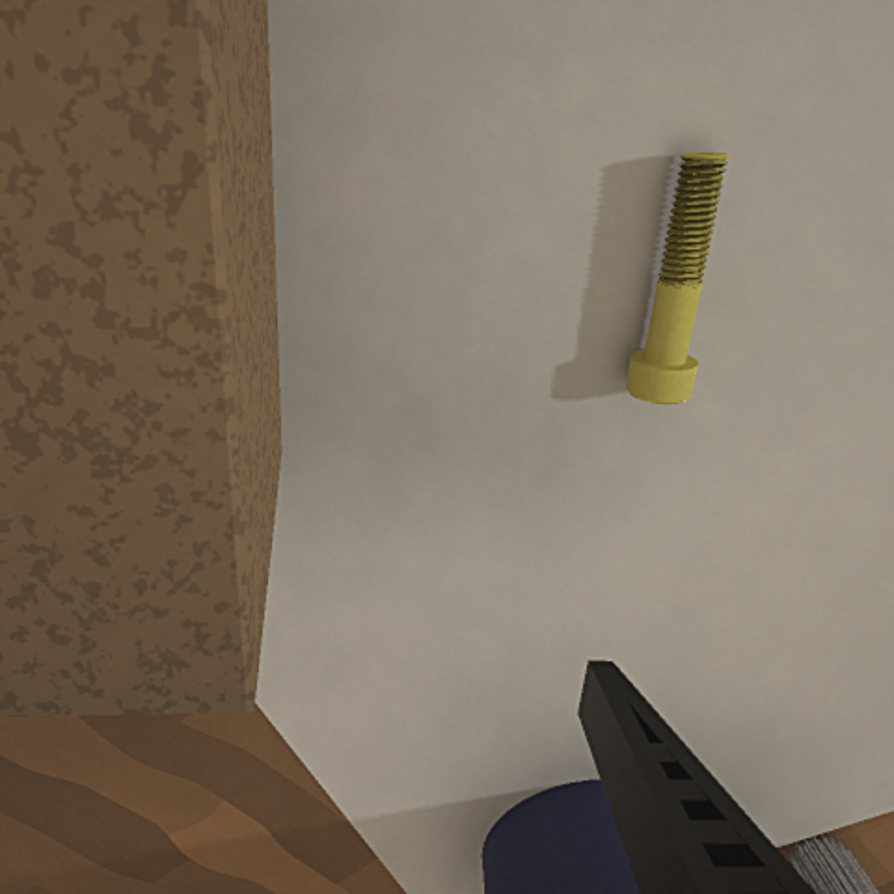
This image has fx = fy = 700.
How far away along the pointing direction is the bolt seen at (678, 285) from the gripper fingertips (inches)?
1.5 inches

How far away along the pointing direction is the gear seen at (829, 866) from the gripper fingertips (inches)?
1.9 inches

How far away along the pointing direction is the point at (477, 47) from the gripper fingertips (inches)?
1.8 inches

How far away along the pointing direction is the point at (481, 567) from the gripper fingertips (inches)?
1.9 inches

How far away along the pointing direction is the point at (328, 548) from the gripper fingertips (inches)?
1.9 inches

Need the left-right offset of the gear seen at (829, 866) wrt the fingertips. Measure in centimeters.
right 15.7 centimeters

